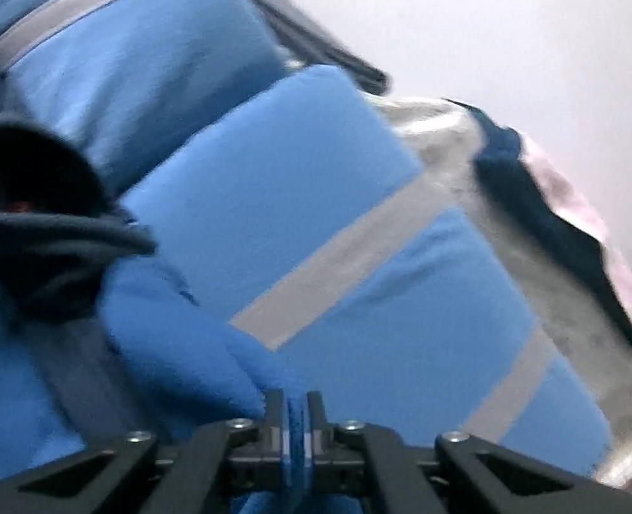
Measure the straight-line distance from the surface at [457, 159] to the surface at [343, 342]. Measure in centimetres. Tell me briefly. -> That's roughly 30.1 centimetres.
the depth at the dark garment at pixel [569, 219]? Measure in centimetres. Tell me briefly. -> 53.0 centimetres from the camera.
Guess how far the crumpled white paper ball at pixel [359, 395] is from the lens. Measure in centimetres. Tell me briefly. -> I can't see the crumpled white paper ball here.
